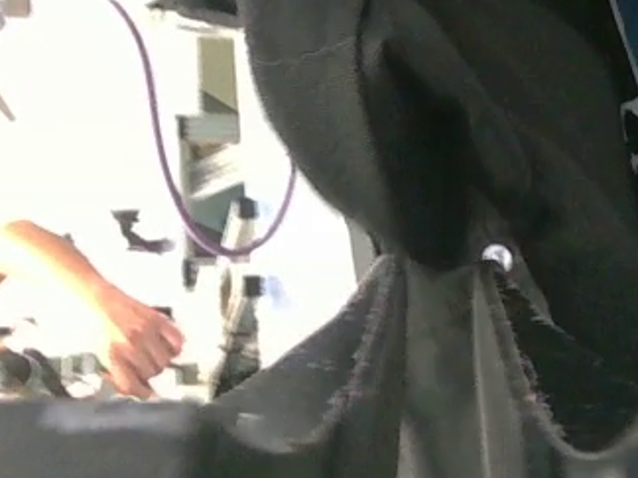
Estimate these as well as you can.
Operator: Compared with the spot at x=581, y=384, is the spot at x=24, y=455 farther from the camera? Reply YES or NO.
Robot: NO
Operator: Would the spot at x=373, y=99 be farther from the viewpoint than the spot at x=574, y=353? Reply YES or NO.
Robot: YES
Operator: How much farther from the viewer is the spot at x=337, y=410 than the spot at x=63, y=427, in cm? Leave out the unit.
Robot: 4.3
